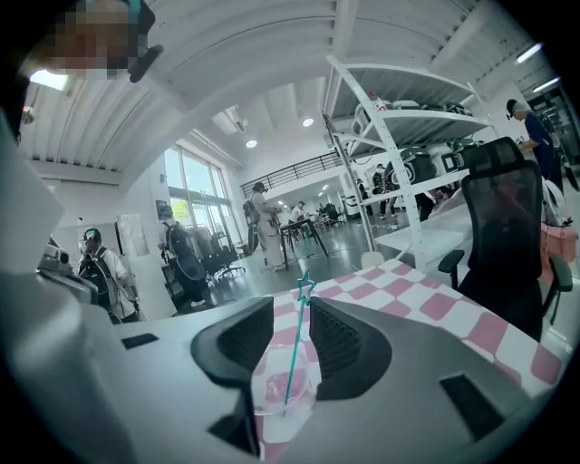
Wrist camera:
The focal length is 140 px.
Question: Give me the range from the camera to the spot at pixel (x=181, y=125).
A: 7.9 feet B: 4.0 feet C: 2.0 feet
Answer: B

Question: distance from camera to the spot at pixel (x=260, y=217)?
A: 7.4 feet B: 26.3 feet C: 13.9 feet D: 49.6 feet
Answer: A

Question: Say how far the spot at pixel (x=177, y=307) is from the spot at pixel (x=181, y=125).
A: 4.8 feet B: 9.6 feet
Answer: B

